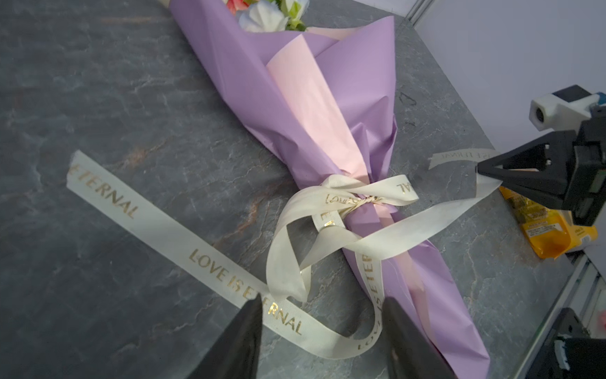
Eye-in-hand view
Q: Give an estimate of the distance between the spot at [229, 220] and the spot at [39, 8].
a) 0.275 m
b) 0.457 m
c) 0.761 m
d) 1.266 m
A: a
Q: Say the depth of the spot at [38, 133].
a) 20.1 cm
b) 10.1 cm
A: a
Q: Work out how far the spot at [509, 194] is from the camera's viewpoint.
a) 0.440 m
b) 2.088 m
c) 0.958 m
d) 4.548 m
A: a
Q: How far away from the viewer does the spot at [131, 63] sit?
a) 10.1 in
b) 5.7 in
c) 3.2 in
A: a
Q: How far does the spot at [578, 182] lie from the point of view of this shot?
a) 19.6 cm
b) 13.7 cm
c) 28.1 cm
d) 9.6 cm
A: a
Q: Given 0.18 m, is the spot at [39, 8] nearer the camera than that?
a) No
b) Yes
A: a
